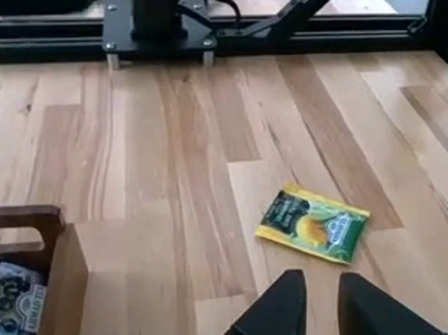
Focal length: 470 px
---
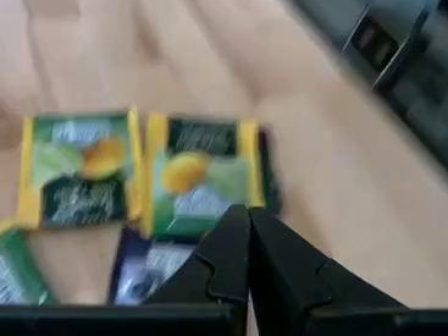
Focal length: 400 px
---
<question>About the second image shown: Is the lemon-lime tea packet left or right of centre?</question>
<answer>left</answer>
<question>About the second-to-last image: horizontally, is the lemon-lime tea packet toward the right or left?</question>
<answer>right</answer>
